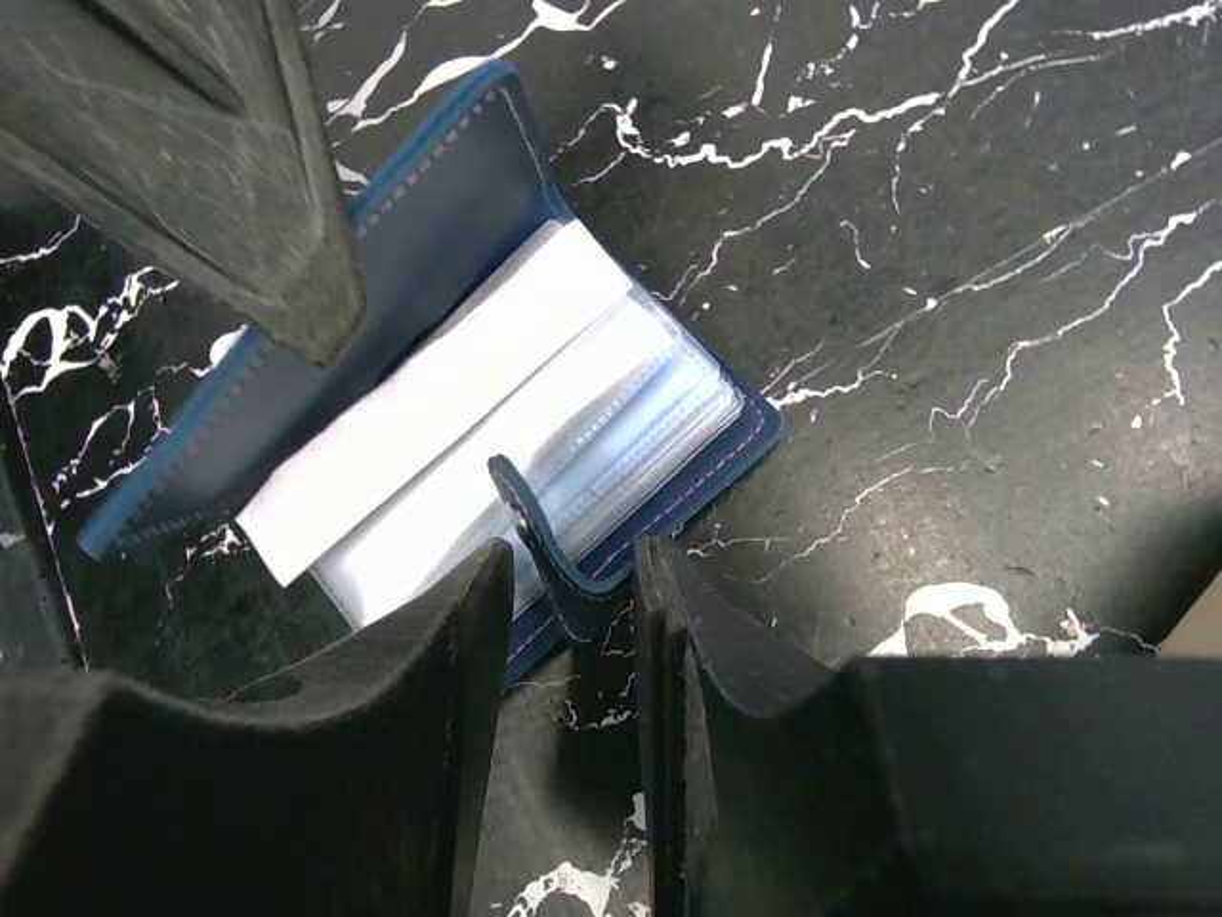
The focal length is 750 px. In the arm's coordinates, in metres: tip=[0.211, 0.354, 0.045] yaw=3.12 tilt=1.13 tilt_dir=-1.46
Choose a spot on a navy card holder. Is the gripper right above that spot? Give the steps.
Navy card holder: at (468, 190)
Where the gripper would land: (601, 562)
Gap right in the image ≈ -0.017 m
Gap up in the image ≈ 0.072 m
Image right, in the arm's axes = (cos(yaw), sin(yaw)) = (cos(3.12), sin(3.12)) = (-1.000, 0.022)
Image up, in the arm's axes = (-sin(yaw), cos(yaw)) = (-0.022, -1.000)
Move = gap right × image right + gap up × image up = -0.017 × (-1.000, 0.022) + 0.072 × (-0.022, -1.000) = (0.015, -0.072) m
Goal = tip + move = (0.211, 0.354) + (0.015, -0.072) = (0.226, 0.282) m
Length of the move = √(0.015² + (-0.072)²) = 0.074 m
Lined up (within 0.02 m)? 0.074 ≥ 0.02, so no
